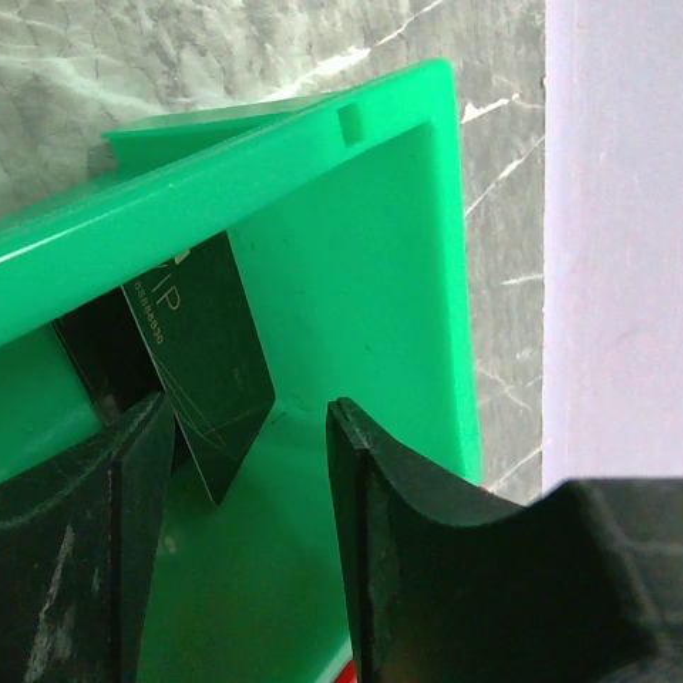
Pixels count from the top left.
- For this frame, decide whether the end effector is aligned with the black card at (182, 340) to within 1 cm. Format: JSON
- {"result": false}
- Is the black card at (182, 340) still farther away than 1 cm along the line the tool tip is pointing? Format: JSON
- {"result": true}
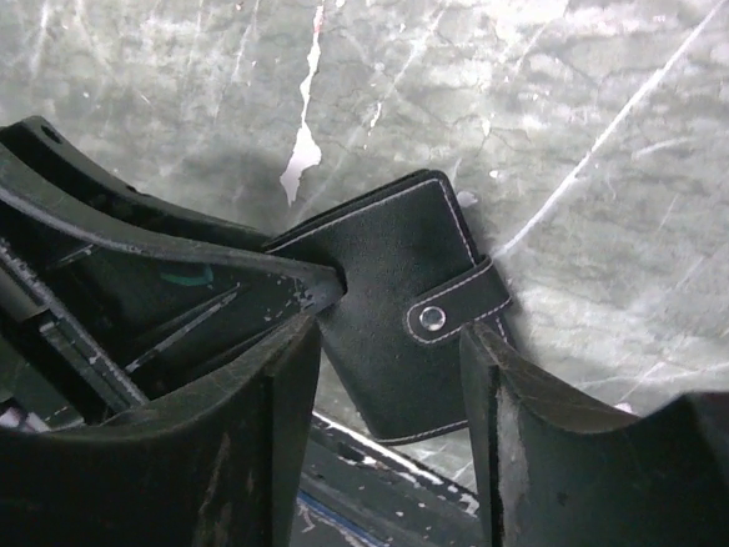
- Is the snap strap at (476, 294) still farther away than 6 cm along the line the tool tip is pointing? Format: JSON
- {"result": false}
